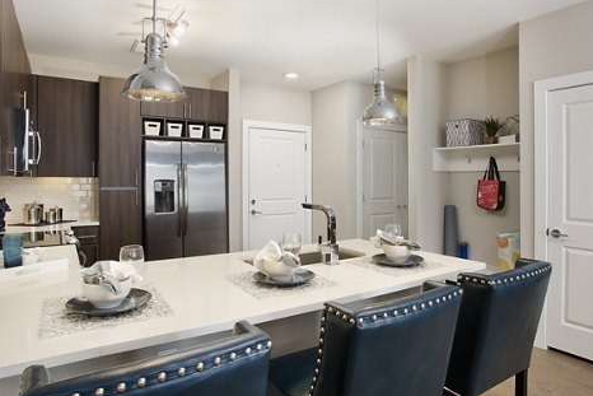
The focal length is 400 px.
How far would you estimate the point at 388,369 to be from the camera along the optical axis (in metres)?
1.11

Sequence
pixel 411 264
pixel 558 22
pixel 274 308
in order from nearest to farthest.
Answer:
1. pixel 274 308
2. pixel 411 264
3. pixel 558 22

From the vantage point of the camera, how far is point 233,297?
1.49 metres

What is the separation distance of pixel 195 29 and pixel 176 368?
10.5 feet

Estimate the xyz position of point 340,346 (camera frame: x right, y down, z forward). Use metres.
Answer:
(0.12, 0.40, 1.06)

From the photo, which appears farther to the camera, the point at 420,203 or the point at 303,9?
the point at 420,203

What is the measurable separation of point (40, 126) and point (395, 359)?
4056 millimetres

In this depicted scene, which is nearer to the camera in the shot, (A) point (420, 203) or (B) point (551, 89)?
(B) point (551, 89)

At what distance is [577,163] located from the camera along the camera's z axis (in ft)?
8.97

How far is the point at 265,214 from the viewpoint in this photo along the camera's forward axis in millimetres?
5090

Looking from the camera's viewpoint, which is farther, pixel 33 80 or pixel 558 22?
pixel 33 80

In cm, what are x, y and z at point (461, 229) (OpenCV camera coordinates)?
(174, 33, 408)

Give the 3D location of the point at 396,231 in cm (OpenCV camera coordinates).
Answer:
(54, 18, 211)

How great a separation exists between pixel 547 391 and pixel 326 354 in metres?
2.08

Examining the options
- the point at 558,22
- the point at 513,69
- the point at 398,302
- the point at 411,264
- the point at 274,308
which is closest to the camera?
the point at 398,302

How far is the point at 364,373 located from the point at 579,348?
2583 millimetres

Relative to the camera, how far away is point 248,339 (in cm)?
86

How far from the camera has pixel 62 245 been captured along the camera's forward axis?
2864 millimetres

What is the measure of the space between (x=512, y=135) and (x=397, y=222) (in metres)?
2.10

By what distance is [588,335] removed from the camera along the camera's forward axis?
271 centimetres

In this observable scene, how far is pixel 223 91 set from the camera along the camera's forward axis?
15.3 ft

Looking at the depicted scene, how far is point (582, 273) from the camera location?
108 inches

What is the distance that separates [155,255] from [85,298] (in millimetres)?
2912
